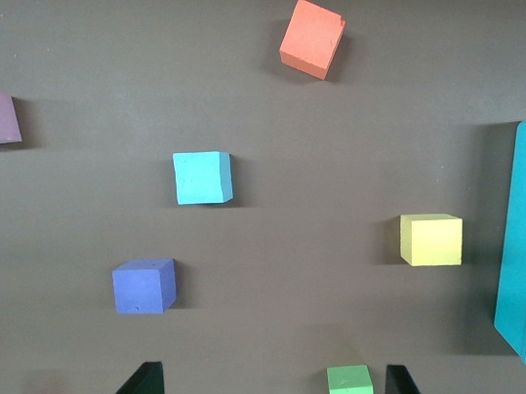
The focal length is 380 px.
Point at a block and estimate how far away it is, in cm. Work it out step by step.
Position in the image: (314, 31)
Edge pixels: (287, 29), (336, 48)
Size in pixels = sqrt((336 - 287)**2 + (48 - 29)**2) = 53 px
Physical size ~ 6.1 cm
Depth = focal length * physical size / size in pixels = 380 * 6.1 / 53 = 43.7 cm
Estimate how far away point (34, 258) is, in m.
0.545
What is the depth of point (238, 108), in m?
0.504
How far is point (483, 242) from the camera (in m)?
0.534
